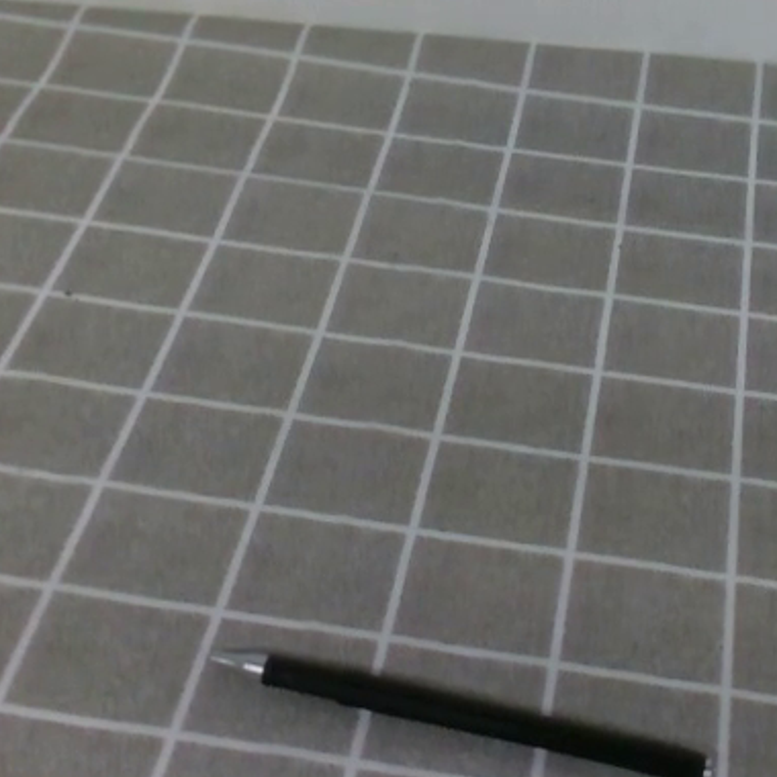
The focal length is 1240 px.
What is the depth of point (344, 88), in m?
0.600
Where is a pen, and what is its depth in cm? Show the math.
Position in the image: (407, 700)
Opposite edges: (214, 655), (710, 770)
Size in the image = √((710 - 214)² + (770 - 655)²) = 509 px
True size ≈ 15.8 cm
Depth = focal length × true size / size in the image = 1240 × 15.8 / 509 = 38.5 cm
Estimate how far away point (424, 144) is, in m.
0.578
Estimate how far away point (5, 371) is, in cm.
46.6
